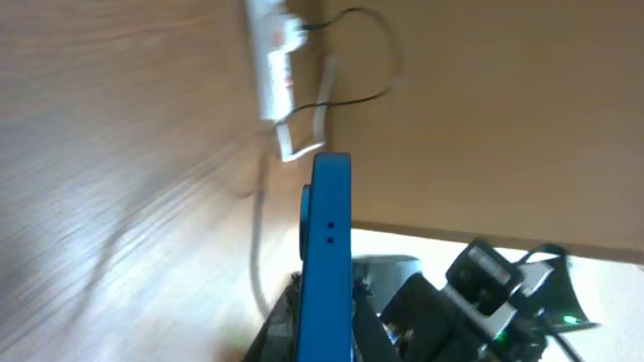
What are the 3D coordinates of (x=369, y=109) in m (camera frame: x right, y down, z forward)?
(0.117, -0.177, 0.993)

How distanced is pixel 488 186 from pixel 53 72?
36.34 inches

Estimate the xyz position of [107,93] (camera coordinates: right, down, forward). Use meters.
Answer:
(-0.172, -0.070, 0.323)

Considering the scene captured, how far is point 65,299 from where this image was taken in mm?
297

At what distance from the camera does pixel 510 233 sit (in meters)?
1.009

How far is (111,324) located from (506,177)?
2.892 feet

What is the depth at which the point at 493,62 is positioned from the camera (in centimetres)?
85.6

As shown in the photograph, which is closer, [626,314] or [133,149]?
[133,149]

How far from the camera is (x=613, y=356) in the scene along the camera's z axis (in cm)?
287.1

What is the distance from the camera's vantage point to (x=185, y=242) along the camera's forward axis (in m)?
0.437

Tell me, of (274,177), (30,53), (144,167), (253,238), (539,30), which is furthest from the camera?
(539,30)

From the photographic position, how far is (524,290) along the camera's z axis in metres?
0.279

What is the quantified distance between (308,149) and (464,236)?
499 mm

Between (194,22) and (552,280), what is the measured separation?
1.406 feet

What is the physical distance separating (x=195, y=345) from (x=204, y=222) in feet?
0.457

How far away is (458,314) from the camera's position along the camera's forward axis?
12.26 inches

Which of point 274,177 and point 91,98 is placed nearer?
point 91,98

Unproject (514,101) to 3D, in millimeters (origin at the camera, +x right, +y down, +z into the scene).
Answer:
(428, -178, 875)

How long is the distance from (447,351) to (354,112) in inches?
30.66

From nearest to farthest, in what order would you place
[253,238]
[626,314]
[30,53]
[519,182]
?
[30,53] → [253,238] → [519,182] → [626,314]

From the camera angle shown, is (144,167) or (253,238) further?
(253,238)

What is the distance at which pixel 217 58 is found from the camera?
48.3 cm

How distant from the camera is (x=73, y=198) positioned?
11.77 inches
